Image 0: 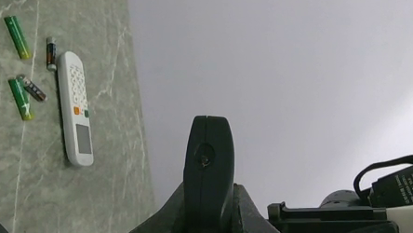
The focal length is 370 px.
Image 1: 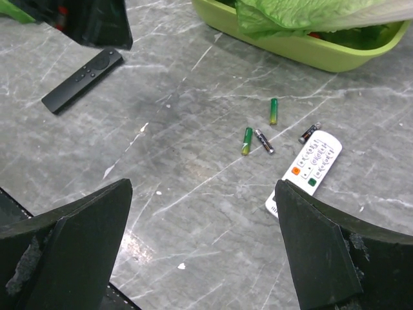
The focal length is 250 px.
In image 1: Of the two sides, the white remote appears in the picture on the right.
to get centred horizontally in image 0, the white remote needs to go right.
